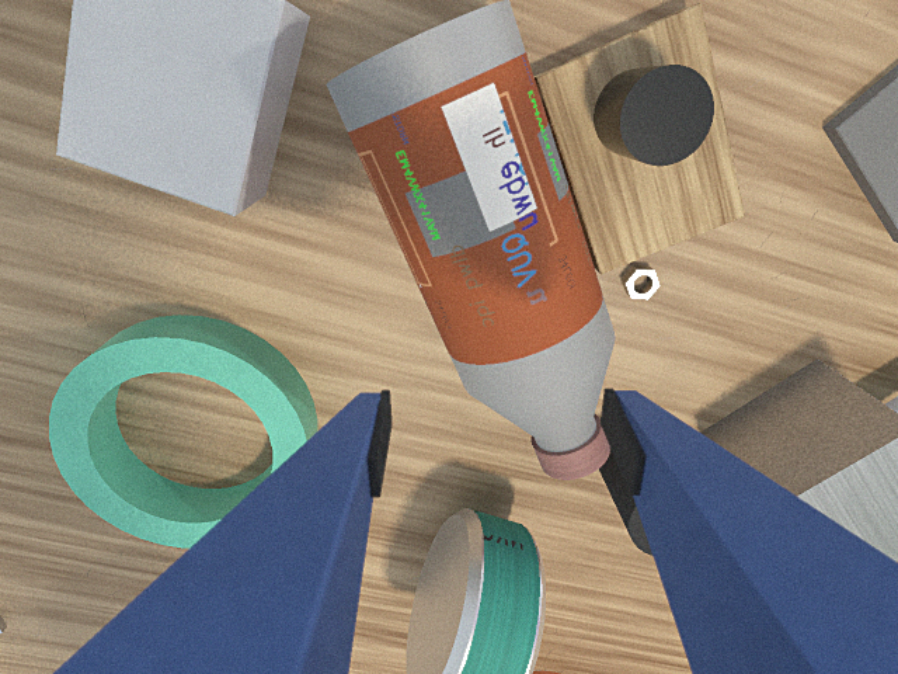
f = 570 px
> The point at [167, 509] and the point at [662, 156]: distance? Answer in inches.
9.9 in
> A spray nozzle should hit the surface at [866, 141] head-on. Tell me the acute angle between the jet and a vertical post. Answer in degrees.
0 deg
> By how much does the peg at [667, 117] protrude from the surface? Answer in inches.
1.2 in
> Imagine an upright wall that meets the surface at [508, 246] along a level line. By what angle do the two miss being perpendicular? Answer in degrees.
6 deg
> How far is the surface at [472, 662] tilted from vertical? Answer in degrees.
68 deg
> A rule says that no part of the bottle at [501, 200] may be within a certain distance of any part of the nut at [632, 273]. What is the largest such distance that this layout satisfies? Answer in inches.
0.8 in
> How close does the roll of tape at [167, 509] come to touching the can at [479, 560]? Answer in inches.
2.8 in
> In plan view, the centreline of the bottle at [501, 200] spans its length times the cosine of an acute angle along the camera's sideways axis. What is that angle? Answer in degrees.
68 deg
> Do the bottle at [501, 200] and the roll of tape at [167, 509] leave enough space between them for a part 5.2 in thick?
No
